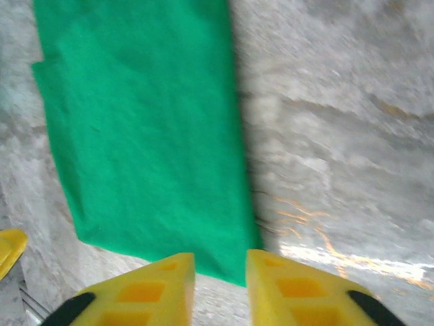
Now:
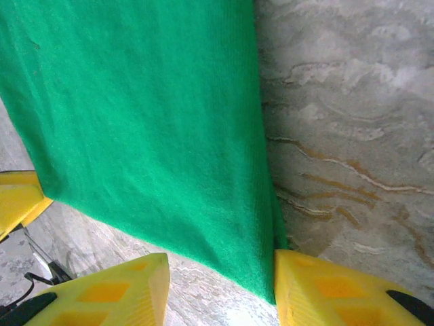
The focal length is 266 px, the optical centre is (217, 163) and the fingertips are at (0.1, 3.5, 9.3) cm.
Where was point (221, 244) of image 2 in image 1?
[224, 257]
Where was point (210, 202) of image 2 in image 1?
[217, 228]
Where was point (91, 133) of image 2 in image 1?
[133, 188]
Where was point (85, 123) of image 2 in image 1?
[129, 181]
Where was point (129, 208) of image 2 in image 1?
[156, 241]
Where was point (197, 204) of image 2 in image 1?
[208, 232]
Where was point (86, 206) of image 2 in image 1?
[117, 243]
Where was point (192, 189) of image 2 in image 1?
[205, 221]
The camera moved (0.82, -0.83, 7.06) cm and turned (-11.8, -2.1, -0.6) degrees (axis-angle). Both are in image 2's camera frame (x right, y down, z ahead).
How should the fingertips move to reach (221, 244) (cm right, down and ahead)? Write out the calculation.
Same point in image 1: (224, 257)
Lens distortion: small
Without the rotation = (224, 257) rotated by (11.8, 2.1, 0.6) degrees = (233, 199)
Parallax in y = 199 − 244 = -45 px
Pixels from centre = 199 − 163 = 36 px
Depth = (focal length × move down − pixels from centre × move ahead) ÷ parallax = (266 × (-0.83) − 36 × 7.06) ÷ (-45) = (-220.78 − 254.16) ÷ (-45) = -474.94 ÷ (-45) = 10.6 cm
Right of the camera = (x − centre x) × depth ÷ focal length = (221 − 217) × 10.6 ÷ 266 = 0.2 cm
Down from the camera = (y − centre y) × depth ÷ focal length = (244 − 163) × 10.6 ÷ 266 = 3.2 cm
From the fingertips = (right, down, depth) − fingertips = (0.2, 3.2, 10.6) − (0.1, 3.5, 9.3) = (0.1, -0.3, 1.3) cm
Between the fingers? maybe
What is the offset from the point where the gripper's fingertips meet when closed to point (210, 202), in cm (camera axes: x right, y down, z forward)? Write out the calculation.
Same point in image 1: (217, 228)
Lens distortion: small
Without the rotation = (217, 228) rotated by (11.8, 2.1, 0.6) degrees = (226, 172)
Parallax in y = 172 − 202 = -30 px
Pixels from centre = 172 − 163 = 9 px
Depth = (focal length × move down − pixels from centre × move ahead) ÷ parallax = (266 × (-0.83) − 9 × 7.06) ÷ (-30) = (-220.78 − 63.54) ÷ (-30) = -284.32 ÷ (-30) = 9.5 cm
Right of the camera = (x − centre x) × depth ÷ focal length = (210 − 217) × 9.5 ÷ 266 = -0.2 cm
Down from the camera = (y − centre y) × depth ÷ focal length = (202 − 163) × 9.5 ÷ 266 = 1.4 cm
From the fingertips = (right, down, depth) − fingertips = (-0.2, 1.4, 9.5) − (0.1, 3.5, 9.3) = (-0.3, -2.1, 0.2) cm
Between the fingers? no
